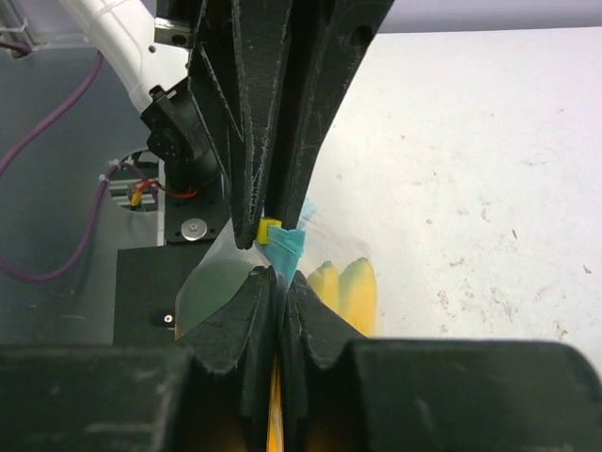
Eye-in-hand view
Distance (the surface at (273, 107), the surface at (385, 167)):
0.442 m
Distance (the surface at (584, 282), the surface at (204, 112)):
0.517 m
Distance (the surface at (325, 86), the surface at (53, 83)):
0.593 m
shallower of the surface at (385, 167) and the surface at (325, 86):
The surface at (325, 86)
